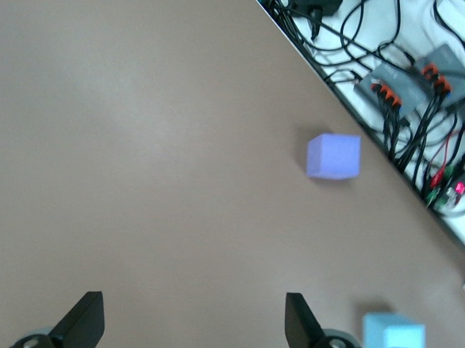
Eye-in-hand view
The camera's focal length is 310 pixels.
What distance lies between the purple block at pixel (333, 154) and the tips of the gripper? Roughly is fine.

Approximately 38 centimetres.

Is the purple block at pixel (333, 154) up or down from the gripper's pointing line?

For pointing at the purple block at pixel (333, 154), the required vertical shift in the tool frame is up.

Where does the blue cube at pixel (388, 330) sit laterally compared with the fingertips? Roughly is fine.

For the blue cube at pixel (388, 330): 28 centimetres right.

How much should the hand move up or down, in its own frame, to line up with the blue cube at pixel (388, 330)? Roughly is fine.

Shift 17 centimetres down to line up.

